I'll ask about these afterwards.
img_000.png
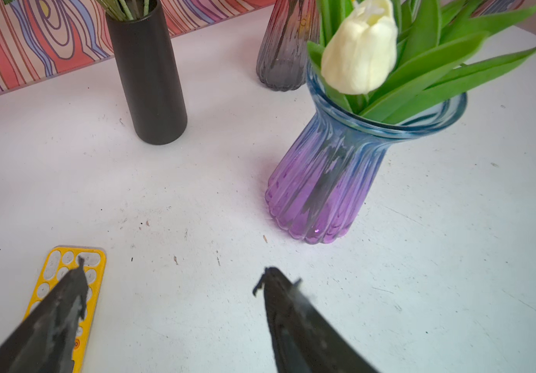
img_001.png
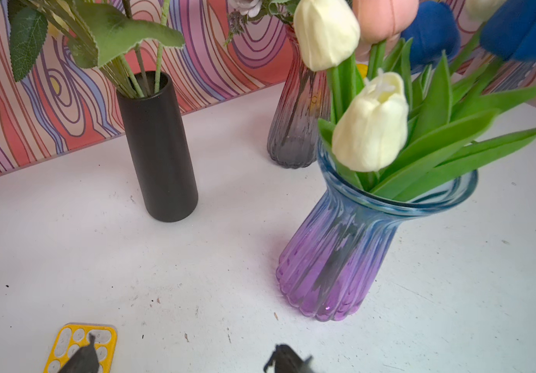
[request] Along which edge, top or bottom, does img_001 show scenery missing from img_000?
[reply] Top.
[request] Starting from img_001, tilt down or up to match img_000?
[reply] Down.
